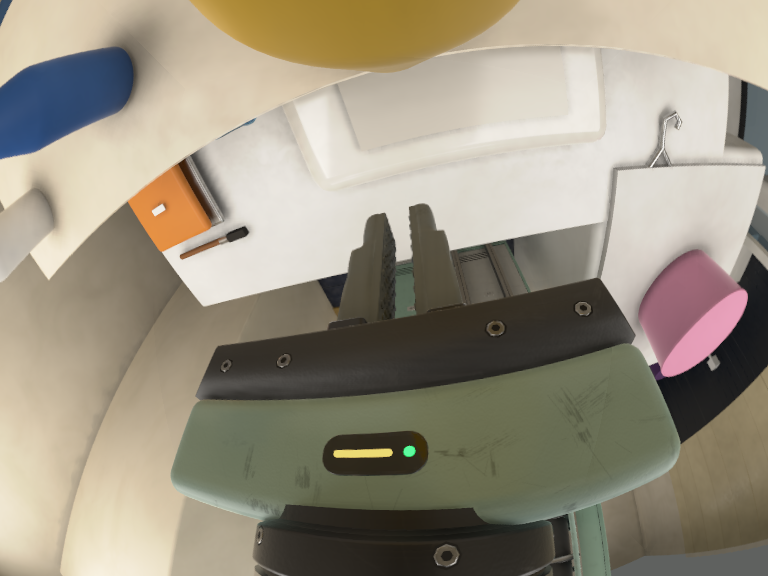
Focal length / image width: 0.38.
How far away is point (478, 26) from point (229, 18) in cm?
3.5

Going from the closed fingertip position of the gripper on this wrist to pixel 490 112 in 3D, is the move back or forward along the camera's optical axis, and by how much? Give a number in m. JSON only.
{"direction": "forward", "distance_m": 0.257}

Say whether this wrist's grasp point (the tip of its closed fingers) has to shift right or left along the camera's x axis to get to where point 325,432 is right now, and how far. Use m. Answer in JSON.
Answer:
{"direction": "left", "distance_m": 0.020}

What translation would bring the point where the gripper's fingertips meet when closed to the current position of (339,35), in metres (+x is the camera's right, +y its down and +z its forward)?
(-0.015, 0.001, -0.122)

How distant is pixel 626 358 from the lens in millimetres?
41

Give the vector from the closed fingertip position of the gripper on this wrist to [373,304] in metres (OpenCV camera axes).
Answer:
(-0.013, 0.038, -0.054)

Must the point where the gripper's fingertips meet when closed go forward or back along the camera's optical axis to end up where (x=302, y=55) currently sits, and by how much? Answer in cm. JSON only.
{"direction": "back", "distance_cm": 11.6}

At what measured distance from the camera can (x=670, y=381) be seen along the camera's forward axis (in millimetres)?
2177

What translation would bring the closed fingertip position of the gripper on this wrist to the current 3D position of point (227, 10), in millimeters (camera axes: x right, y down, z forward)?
(-27, 0, -129)

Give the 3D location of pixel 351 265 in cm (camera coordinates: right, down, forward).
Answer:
(-1.3, -0.9, 11.5)

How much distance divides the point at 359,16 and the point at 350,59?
1.4 cm

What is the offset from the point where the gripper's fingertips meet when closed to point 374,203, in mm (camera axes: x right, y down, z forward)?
(-30, -156, 490)

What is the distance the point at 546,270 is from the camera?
3.771ft

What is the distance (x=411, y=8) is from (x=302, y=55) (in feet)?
0.065

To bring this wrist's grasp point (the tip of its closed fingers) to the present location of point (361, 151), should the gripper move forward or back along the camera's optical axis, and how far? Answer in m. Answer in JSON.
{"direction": "forward", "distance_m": 0.327}

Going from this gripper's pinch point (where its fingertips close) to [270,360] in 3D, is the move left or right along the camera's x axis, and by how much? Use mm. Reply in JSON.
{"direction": "left", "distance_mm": 38}

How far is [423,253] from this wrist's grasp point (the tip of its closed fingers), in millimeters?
47

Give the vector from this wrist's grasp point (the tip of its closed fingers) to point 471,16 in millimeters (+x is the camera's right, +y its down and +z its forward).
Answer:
(2, -4, -123)

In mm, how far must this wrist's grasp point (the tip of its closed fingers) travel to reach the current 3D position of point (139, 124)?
227

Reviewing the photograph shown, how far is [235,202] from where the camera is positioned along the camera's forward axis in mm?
637
